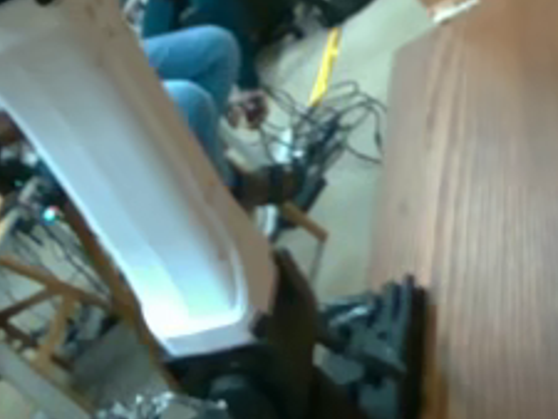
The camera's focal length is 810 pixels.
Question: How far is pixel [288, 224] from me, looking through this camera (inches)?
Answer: 87.6 in

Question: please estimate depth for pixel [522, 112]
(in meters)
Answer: 0.693 m

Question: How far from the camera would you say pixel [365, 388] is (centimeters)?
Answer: 53.3 cm

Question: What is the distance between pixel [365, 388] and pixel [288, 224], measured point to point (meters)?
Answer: 1.695 m

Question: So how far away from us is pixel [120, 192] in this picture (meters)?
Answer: 0.351 m

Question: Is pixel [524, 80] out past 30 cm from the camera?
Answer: yep

